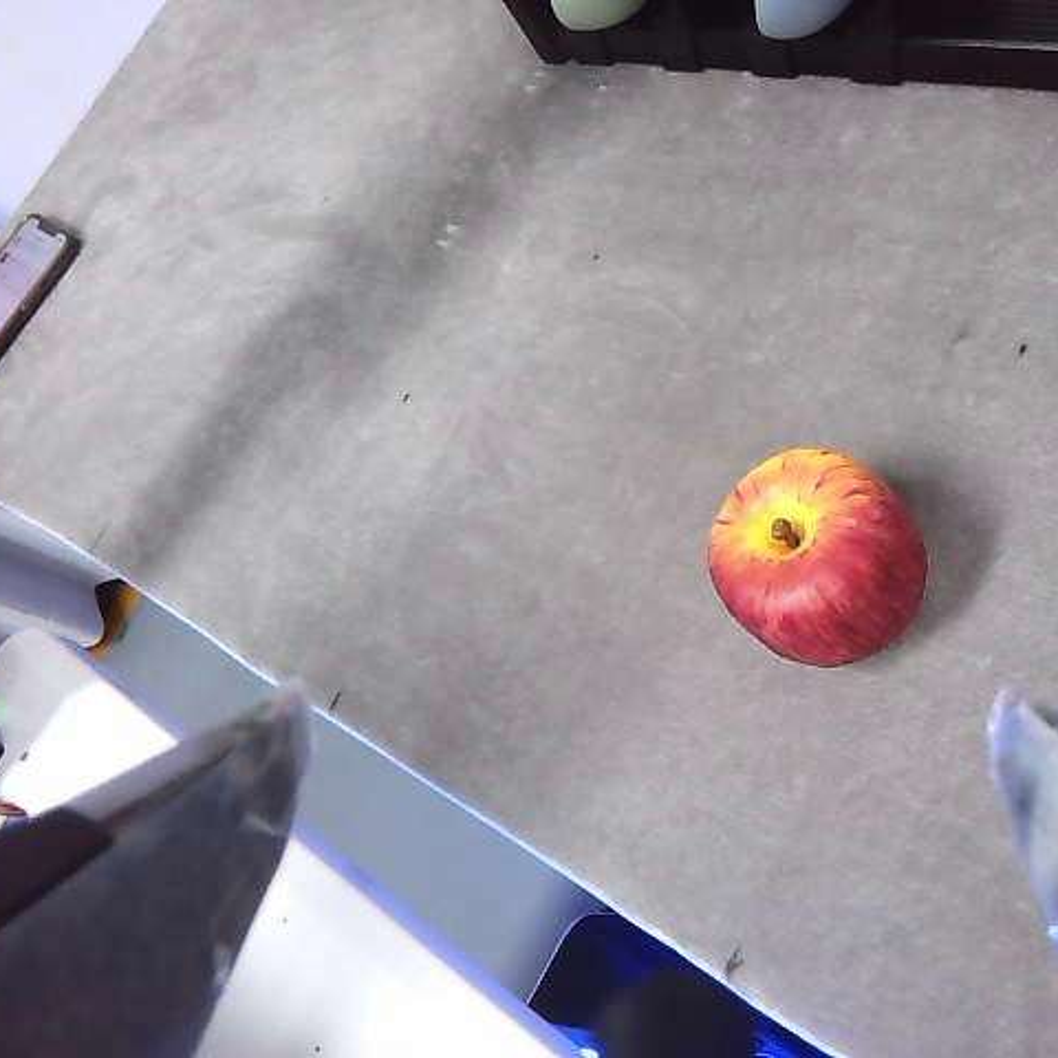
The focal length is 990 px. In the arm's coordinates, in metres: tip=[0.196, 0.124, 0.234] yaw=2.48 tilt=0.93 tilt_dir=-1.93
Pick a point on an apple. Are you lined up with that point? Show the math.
Apple: pixel (818, 558)
Spot straight below the gripper: (917, 931)
Gap right in the image: about -0.009 m
Gap up in the image: about 0.102 m
Image right, in the arm's axes = (cos(yaw), sin(yaw)) = (cos(2.48), sin(2.48)) = (-0.789, 0.614)
Image up, in the arm's axes = (-sin(yaw), cos(yaw)) = (-0.614, -0.789)
Move = gap right * image right + gap up * image up = -0.009 * (-0.789, 0.614) + 0.102 * (-0.614, -0.789) = (-0.056, -0.086) m
Target = tip + move = (0.196, 0.124) + (-0.056, -0.086) = (0.140, 0.038) m
Length of the move = sqrt((-0.056)^2 + (-0.086)^2) = 0.103 m
Lined up (within 0.02 m)? 0.103 >= 0.02, so no
